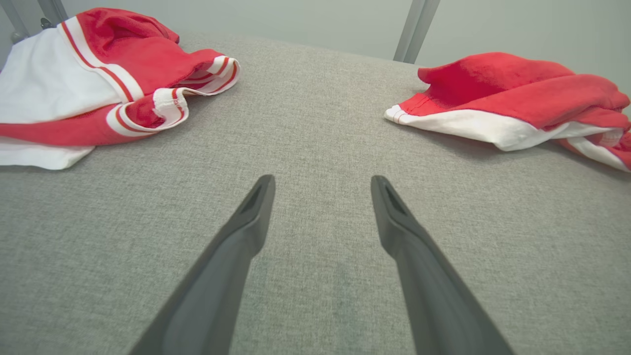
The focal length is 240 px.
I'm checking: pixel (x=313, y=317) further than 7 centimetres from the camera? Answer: yep
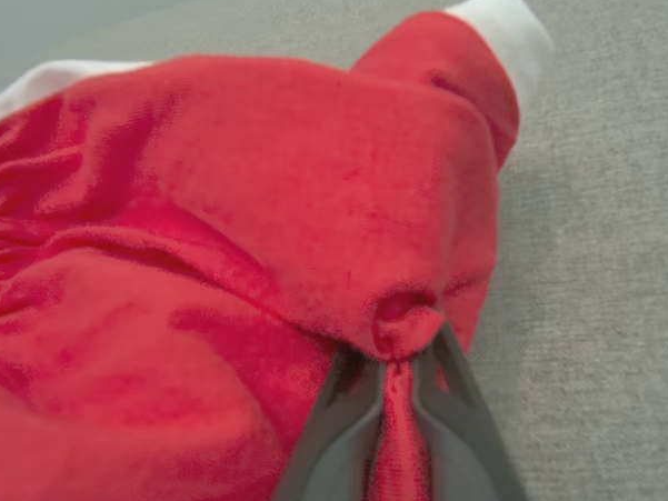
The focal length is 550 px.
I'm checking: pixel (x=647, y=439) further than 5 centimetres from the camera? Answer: yep
